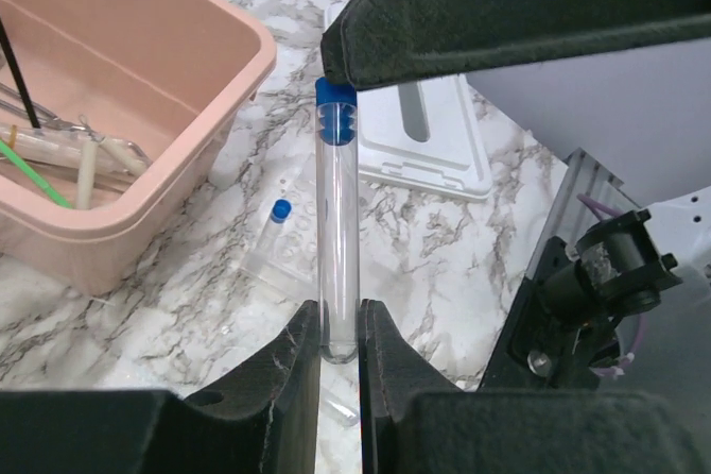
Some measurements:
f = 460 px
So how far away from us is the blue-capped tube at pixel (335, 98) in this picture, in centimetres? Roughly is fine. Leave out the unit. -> 13
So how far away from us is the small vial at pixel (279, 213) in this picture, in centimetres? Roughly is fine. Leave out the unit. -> 34
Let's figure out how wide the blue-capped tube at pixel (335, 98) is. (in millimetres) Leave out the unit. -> 12
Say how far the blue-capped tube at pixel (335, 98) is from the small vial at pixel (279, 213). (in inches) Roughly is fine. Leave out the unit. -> 9
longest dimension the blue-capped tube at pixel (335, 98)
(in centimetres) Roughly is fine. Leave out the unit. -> 8
